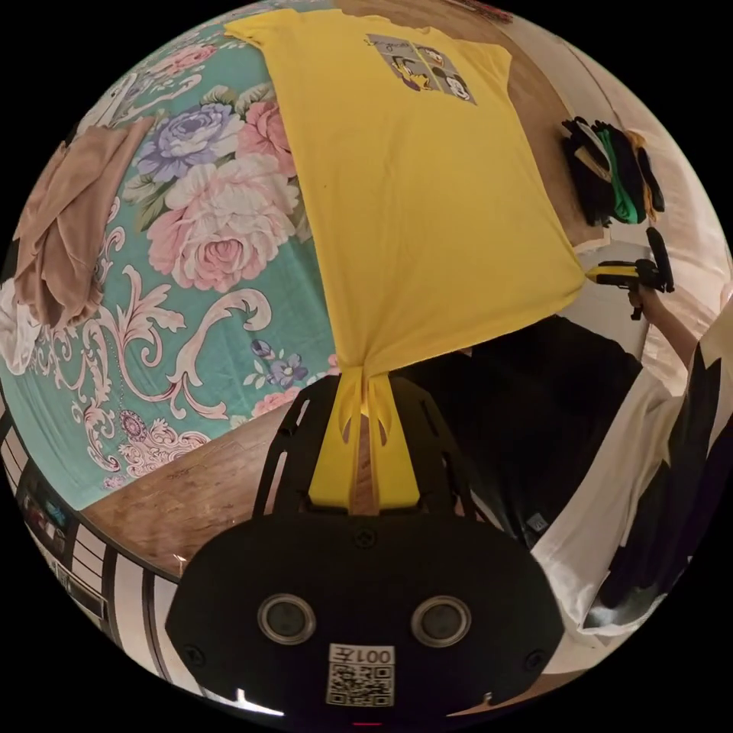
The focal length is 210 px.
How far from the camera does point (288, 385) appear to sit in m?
0.296

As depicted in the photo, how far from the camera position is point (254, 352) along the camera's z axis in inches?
9.90

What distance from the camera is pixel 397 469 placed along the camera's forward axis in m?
0.072

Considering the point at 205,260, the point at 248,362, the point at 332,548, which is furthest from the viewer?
the point at 248,362

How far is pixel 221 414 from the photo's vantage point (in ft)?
0.864

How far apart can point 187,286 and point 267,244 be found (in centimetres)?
10.8

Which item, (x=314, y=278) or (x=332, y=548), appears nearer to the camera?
(x=332, y=548)

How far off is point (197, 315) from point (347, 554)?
0.915ft

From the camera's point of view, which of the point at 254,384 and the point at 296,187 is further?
the point at 254,384

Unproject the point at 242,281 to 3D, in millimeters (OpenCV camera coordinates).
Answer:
(-150, -105, 209)

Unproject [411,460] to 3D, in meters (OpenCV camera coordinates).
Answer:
(0.015, 0.032, 0.074)

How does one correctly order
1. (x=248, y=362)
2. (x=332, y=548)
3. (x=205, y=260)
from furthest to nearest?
(x=248, y=362) → (x=205, y=260) → (x=332, y=548)

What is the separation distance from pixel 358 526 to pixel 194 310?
10.92 inches

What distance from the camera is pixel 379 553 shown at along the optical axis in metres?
0.043

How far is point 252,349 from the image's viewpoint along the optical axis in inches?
9.78

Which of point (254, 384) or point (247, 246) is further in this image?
point (254, 384)

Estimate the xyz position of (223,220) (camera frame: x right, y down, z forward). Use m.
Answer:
(-0.166, -0.170, 0.169)

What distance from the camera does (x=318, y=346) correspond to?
289mm

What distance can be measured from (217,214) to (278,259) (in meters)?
0.095

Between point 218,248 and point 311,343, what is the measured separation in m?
0.169

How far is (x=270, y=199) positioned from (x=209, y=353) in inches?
7.83

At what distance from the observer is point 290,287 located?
23.8cm

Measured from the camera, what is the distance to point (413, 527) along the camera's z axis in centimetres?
4.9
